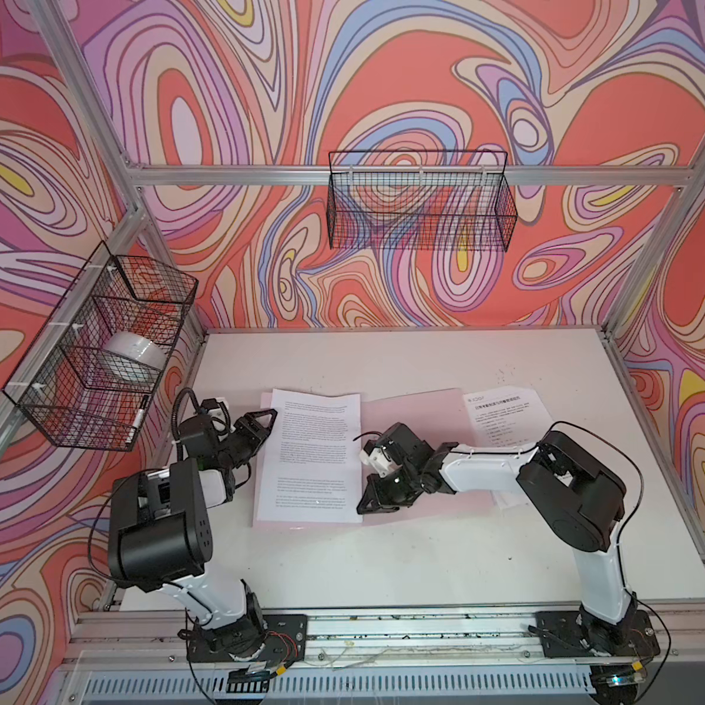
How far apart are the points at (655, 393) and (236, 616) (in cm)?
105.4
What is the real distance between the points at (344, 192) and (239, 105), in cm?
26.3
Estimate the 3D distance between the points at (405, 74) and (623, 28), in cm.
38.9
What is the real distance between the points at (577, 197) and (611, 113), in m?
0.176
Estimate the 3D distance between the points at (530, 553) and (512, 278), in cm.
68.7
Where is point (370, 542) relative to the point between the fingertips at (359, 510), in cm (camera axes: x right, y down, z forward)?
2.4, 5.6, -2.8
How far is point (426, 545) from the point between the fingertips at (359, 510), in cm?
15.2
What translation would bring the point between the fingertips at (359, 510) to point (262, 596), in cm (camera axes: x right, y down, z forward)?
-18.9, 15.8, -3.7
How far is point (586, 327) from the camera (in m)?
1.287
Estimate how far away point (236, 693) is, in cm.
72.4
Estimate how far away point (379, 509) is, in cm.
80.4
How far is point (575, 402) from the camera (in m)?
1.084
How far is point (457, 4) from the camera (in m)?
0.745
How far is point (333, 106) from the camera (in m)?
0.852
